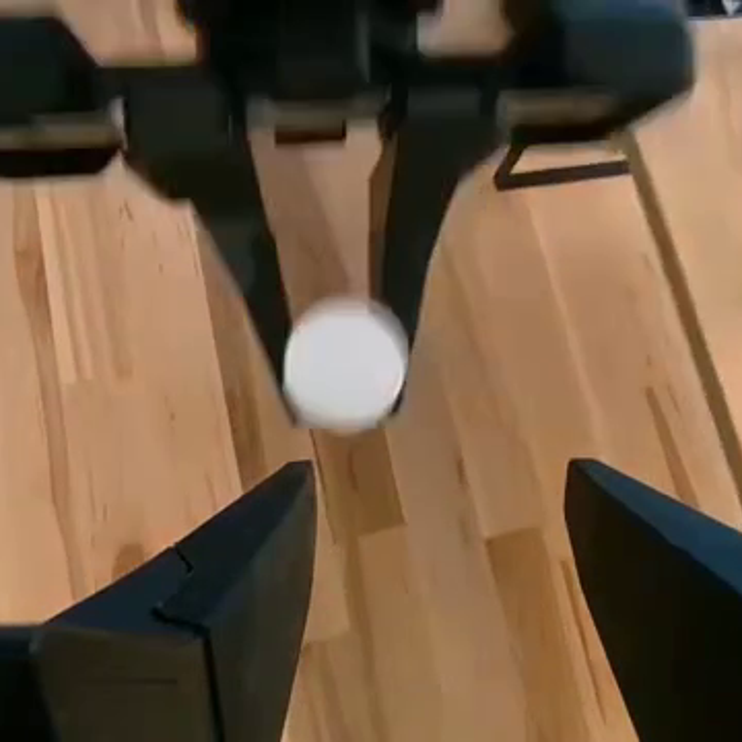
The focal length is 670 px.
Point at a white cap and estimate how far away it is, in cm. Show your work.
Position in the image: (345, 353)
Edges: (345, 297), (345, 431)
Size in pixels = 431 - 297 = 134 px
Real size ≈ 2.9 cm
Depth = focal length · real size / size in pixels = 670 · 2.9 / 134 = 14.5 cm
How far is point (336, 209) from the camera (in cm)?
42.9
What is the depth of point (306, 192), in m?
0.428
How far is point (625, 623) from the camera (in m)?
0.086
